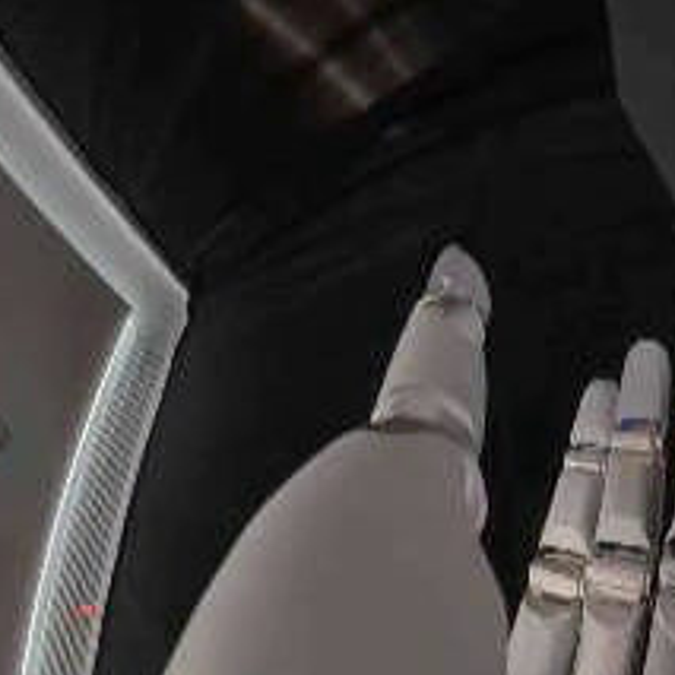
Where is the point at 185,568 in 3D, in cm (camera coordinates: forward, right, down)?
(115.1, -46.4, 49.6)

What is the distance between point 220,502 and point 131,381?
28.69 inches

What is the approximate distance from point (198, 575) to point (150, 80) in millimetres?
1240

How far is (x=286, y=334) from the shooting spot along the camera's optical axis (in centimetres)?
135.1

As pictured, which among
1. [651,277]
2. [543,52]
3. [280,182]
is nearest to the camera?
[651,277]

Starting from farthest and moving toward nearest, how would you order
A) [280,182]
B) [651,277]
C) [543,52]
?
[280,182], [543,52], [651,277]

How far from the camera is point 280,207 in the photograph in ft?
5.316

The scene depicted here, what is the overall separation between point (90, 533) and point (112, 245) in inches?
34.18

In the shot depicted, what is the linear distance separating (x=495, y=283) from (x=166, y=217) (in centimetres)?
135.2

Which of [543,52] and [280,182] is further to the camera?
[280,182]

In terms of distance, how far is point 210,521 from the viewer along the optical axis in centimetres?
116.9

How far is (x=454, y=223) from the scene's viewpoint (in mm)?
1138

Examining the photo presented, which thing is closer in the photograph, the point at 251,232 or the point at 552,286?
the point at 552,286

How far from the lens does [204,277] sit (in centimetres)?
191.4

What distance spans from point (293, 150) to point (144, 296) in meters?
0.786

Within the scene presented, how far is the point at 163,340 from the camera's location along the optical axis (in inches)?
71.32

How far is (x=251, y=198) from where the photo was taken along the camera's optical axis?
161.8 cm

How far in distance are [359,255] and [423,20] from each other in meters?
0.574

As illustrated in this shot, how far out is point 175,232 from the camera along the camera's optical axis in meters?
1.787

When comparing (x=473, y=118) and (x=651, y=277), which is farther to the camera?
(x=473, y=118)

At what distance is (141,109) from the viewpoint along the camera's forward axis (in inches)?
57.12

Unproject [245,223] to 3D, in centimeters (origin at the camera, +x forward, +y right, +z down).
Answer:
(169.6, -36.0, -35.5)

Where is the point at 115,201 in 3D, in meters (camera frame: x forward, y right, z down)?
(1.707, -0.910, -0.469)
